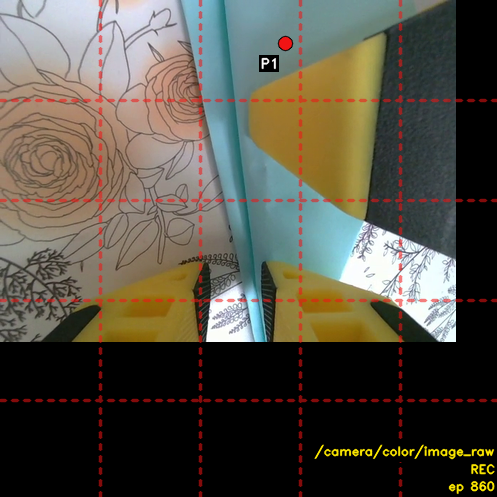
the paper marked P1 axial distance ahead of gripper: 0.035 metres
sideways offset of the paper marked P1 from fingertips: right 0.017 metres
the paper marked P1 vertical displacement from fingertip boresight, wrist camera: up 0.070 metres
